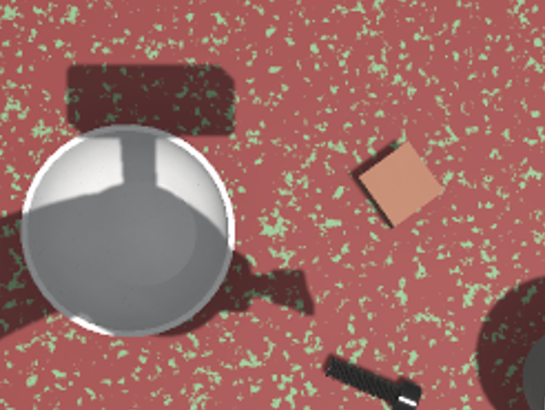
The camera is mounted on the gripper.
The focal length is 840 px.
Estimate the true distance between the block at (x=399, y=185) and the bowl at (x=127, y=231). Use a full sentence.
The 3D distance between the block at (x=399, y=185) and the bowl at (x=127, y=231) comes to 15 cm.
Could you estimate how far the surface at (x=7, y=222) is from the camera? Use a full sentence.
In camera coordinates, the surface at (x=7, y=222) has a depth of 47 cm.
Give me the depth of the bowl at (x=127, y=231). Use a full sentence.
Seen from the camera, the bowl at (x=127, y=231) lies at a depth of 46 cm.
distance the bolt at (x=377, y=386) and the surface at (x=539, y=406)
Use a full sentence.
A straight line from the bolt at (x=377, y=386) to the surface at (x=539, y=406) would be 9 cm long.
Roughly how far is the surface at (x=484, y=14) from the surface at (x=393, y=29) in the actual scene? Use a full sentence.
Measured point to point, the surface at (x=484, y=14) and the surface at (x=393, y=29) are 5 cm apart.
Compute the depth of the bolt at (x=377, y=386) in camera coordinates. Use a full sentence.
Relative to the camera, the bolt at (x=377, y=386) sits at a depth of 43 cm.
